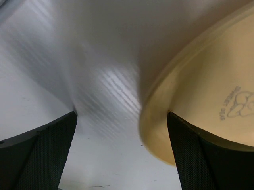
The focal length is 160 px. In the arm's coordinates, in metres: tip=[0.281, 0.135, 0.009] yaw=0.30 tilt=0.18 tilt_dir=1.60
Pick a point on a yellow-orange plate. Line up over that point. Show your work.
Yellow-orange plate: pixel (206, 99)
Going straight down, the gripper lands at: (120, 113)
Error right in the picture ≈ 0.073 m
Error up in the picture ≈ 0.025 m
Picture right, in the arm's axes = (cos(yaw), sin(yaw)) = (cos(0.30), sin(0.30)) = (0.955, 0.296)
Picture up, in the arm's axes = (-sin(yaw), cos(yaw)) = (-0.296, 0.955)
Move = error right * picture right + error up * picture up = 0.073 * (0.955, 0.296) + 0.025 * (-0.296, 0.955) = (0.062, 0.045) m
Target = tip + move = (0.281, 0.135) + (0.062, 0.045) = (0.343, 0.180) m
Distance to move = sqrt(0.062^2 + 0.045^2) = 0.077 m
Lined up before moving (within 0.02 m)? 0.077 >= 0.02, so no
